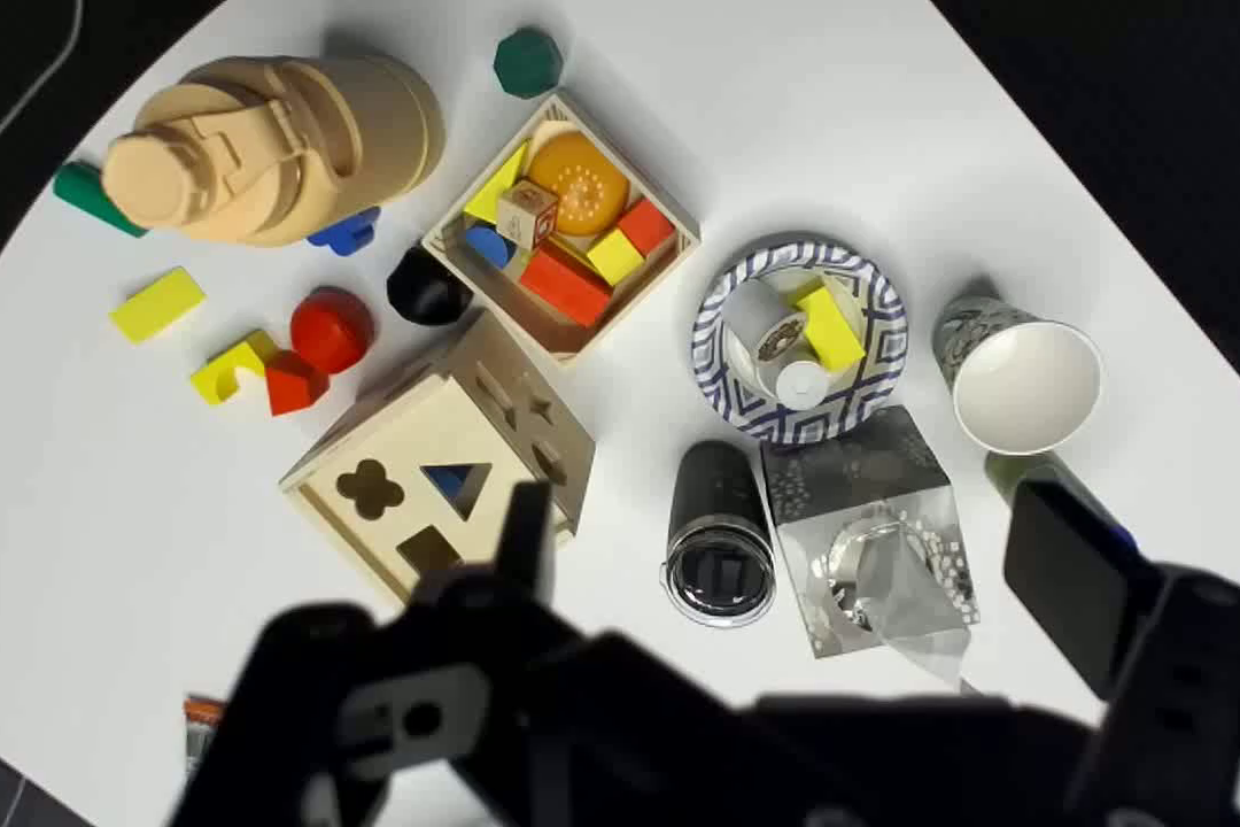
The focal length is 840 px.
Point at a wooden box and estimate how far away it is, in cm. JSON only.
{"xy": [462, 429], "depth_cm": 54.0}
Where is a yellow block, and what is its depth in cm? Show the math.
Location: (161, 302)
Edges: (121, 331), (192, 280)
Size in the image = sqrt((192 - 121)^2 + (331 - 280)^2) = 87 px
Real size: about 6.8 cm
Depth = focal length * real size / size in the image = 840 * 6.8 / 87 = 65.7 cm
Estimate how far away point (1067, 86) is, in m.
1.30
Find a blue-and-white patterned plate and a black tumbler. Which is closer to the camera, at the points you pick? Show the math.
Blue-and-white patterned plate: pixel (793, 262), depth: about 58.7 cm
Black tumbler: pixel (718, 561), depth: about 53.2 cm
Comparison: 53.2 < 58.7
Closer: black tumbler
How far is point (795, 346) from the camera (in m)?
0.60
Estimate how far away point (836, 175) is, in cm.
58.1
